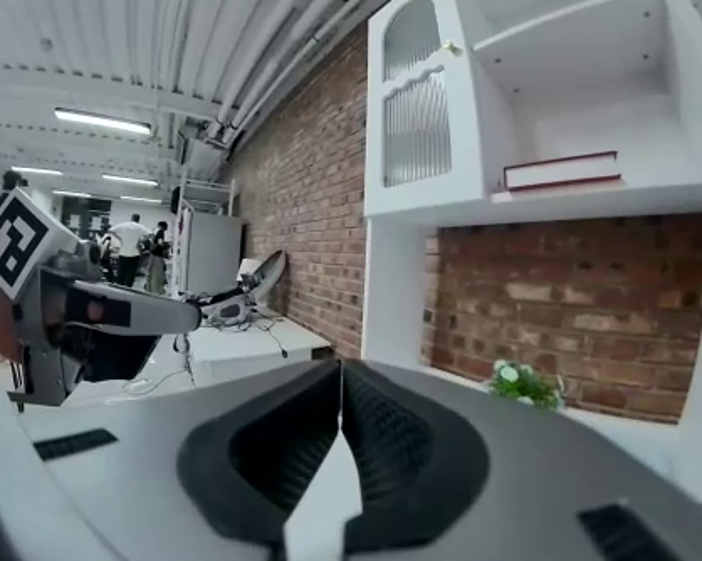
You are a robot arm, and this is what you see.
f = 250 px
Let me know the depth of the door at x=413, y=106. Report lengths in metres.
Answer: 0.46m
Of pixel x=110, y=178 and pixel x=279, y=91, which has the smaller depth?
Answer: pixel x=279, y=91
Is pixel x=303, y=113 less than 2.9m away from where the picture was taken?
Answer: yep
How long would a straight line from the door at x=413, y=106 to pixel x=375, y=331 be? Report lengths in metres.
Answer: 0.54m
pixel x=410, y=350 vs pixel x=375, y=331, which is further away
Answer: pixel x=410, y=350
